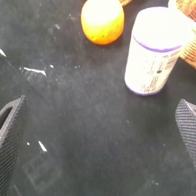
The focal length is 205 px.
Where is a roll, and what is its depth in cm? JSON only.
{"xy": [154, 51], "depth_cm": 22.9}
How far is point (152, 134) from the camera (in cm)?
29.9
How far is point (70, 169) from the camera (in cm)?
29.4
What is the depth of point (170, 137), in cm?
29.4
